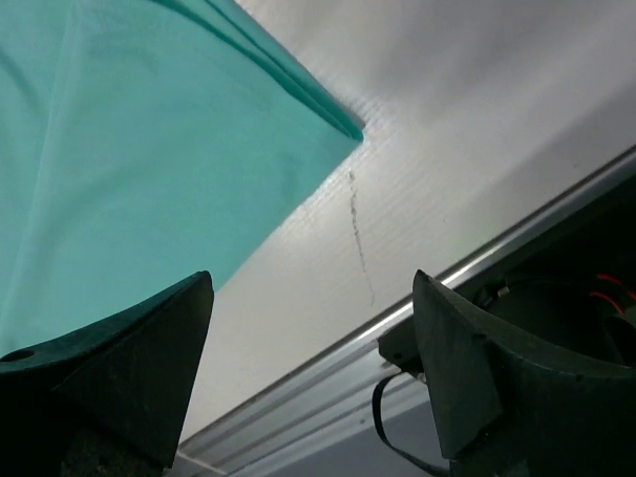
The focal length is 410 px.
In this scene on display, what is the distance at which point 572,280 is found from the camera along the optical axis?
0.709 ft

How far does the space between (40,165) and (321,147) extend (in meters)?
0.169

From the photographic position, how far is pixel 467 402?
3.54 inches

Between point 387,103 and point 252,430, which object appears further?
point 252,430

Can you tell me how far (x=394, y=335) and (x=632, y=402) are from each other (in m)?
0.241

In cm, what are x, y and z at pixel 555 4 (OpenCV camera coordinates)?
(9.3, -9.2, 15.6)

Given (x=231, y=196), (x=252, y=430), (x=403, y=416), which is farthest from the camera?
(x=252, y=430)

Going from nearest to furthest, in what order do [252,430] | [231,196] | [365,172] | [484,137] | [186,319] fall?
[186,319] < [484,137] < [365,172] < [231,196] < [252,430]

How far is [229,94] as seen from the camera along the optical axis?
0.199 meters

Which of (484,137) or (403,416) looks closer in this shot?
(484,137)

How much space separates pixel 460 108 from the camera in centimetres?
18.7

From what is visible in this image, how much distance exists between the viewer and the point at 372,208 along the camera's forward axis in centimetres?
22.7

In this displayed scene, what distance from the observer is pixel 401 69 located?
0.180 meters

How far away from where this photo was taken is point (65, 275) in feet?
0.991

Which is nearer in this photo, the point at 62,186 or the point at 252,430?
the point at 62,186

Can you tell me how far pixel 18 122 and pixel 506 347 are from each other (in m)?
0.263

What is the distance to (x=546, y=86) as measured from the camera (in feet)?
0.574

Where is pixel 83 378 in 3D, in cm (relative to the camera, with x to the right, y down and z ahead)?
(-4.1, 2.5, 7.3)

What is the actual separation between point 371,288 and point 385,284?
10 mm

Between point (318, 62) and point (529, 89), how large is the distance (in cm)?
9.4

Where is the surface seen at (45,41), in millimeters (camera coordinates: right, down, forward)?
(-130, -94, 196)

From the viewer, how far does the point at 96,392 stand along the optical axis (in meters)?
0.076

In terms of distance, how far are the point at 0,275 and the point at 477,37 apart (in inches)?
14.04
